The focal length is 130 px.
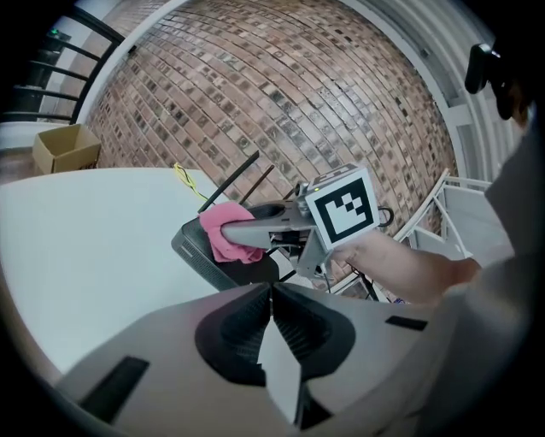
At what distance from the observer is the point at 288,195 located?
35.8cm

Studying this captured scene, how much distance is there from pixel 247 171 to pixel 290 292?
1.709 ft

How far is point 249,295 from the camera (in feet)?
0.265

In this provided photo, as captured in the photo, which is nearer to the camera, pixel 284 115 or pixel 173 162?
pixel 284 115

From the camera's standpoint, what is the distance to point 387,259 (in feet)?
0.466

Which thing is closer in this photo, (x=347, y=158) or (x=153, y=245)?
(x=153, y=245)

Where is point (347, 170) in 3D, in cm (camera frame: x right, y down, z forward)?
(7.8, -5.0, 11.9)

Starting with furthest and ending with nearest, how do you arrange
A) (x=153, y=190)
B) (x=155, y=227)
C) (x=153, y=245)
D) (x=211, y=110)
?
(x=211, y=110), (x=153, y=190), (x=155, y=227), (x=153, y=245)

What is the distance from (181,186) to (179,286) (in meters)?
0.281

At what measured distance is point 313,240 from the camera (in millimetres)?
131

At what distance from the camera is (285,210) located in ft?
0.581

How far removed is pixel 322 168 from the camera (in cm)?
52.1

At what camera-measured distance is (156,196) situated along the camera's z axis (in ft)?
0.733

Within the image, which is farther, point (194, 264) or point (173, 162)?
point (173, 162)

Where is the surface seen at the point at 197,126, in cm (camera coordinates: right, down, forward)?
(-33.8, -41.6, 45.7)

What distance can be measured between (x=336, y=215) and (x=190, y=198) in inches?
14.38

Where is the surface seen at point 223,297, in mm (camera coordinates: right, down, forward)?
(-32, 52, 75)

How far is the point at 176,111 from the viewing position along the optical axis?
16.75 inches

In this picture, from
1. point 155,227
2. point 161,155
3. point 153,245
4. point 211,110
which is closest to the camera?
point 153,245

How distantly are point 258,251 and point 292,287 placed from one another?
0.400 ft

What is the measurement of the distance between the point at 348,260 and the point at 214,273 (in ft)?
0.708

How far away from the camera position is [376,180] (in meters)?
0.531

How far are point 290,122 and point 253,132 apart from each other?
165 mm
